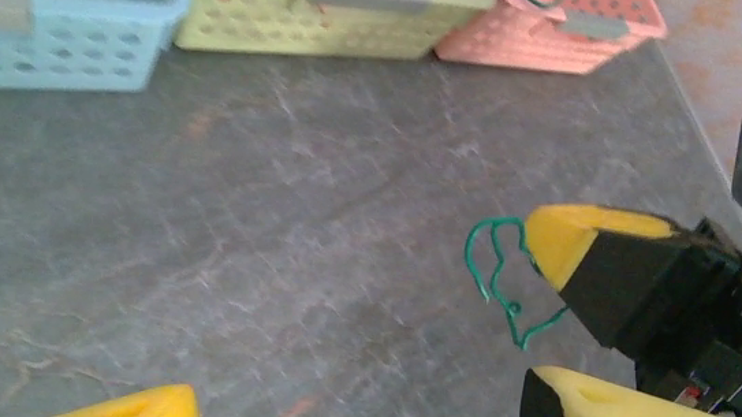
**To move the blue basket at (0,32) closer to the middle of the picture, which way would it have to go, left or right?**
Right.

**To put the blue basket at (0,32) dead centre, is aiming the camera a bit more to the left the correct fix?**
Yes.

